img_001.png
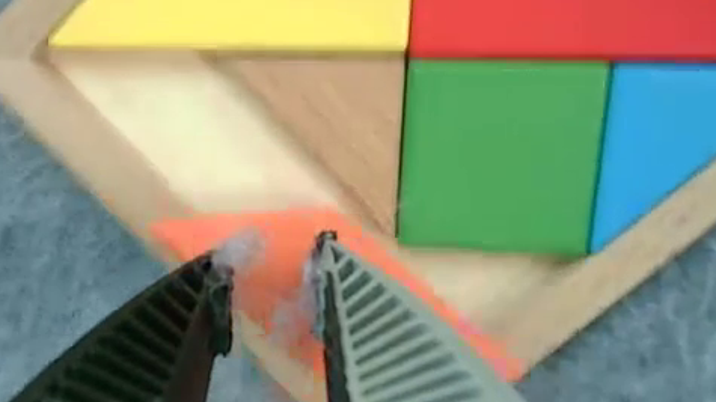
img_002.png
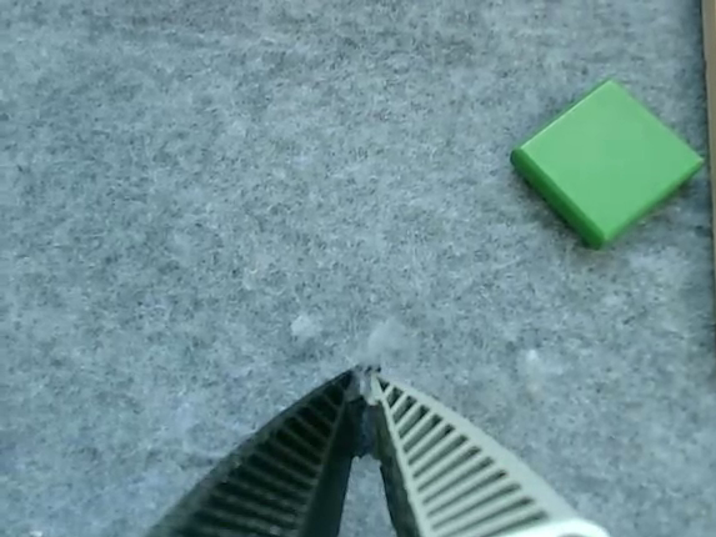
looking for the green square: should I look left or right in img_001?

right

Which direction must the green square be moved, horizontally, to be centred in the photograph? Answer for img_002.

left

